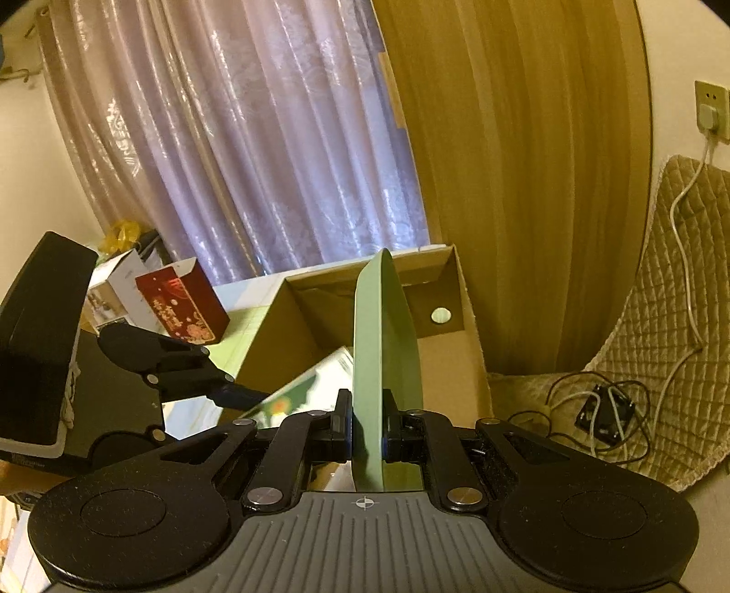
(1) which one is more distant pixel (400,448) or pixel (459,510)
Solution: Pixel (400,448).
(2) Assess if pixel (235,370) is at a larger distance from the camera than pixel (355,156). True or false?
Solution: False.
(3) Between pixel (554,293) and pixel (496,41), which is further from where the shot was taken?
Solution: Pixel (554,293).
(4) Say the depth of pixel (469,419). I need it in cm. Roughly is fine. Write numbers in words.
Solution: Thirty-four centimetres.
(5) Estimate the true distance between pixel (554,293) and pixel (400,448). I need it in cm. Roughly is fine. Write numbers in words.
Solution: Seventy-four centimetres.
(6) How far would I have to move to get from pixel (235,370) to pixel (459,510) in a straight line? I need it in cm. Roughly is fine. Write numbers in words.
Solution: Fifty-one centimetres.
